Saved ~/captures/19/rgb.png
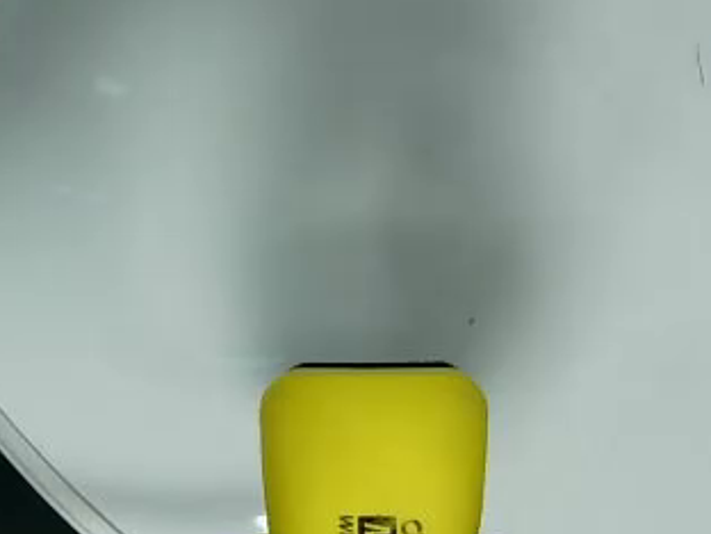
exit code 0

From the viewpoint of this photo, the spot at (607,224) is 17.0 cm away.
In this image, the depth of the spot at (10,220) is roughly 16.9 cm.
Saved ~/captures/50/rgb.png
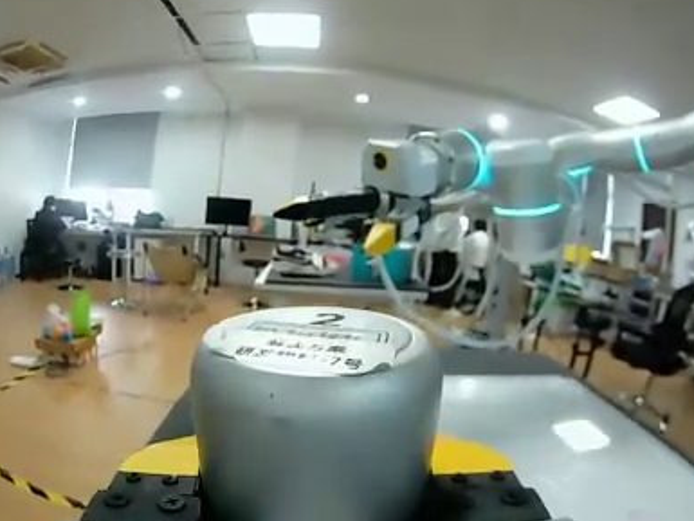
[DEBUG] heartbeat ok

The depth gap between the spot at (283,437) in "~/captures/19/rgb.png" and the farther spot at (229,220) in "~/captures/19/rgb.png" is 7.5 cm.
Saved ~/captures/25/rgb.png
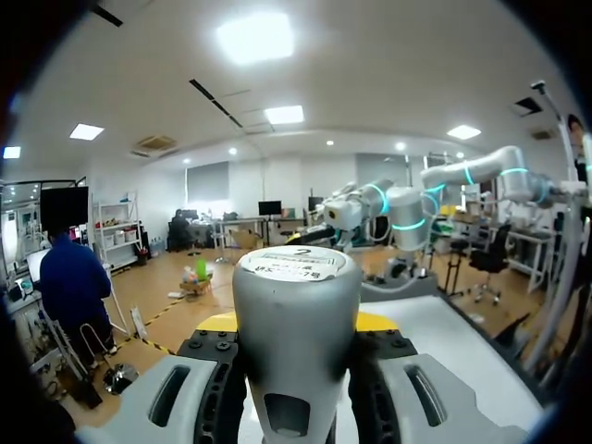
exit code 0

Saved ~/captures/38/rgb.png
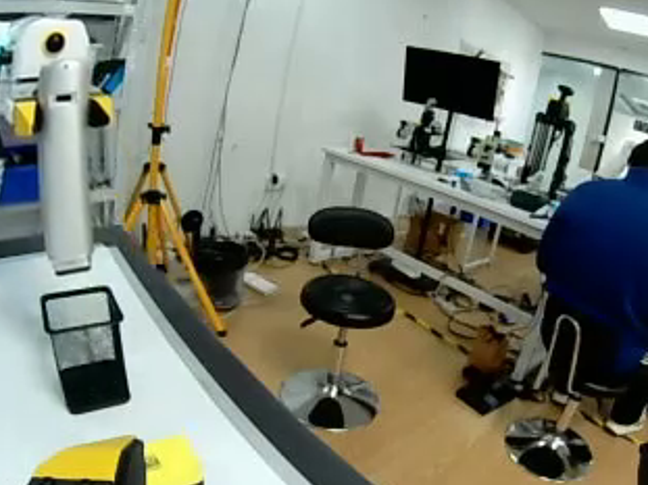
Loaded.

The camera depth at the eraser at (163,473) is 29.8 cm.
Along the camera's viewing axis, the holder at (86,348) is 35.6 cm out.
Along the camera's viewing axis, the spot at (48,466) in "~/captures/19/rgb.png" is 16.3 cm out.
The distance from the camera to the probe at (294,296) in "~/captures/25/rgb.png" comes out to 6.3 cm.
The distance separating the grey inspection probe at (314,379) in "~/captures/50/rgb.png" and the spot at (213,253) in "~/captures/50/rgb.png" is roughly 509.1 cm.
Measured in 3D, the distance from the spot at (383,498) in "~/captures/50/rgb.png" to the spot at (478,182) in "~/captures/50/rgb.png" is 50.9 cm.
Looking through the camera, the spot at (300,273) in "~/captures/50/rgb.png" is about 160.6 cm away.
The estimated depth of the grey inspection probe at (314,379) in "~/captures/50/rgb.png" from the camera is 6.2 cm.
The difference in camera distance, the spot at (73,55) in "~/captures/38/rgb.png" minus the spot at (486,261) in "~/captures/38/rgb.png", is -303.9 cm.
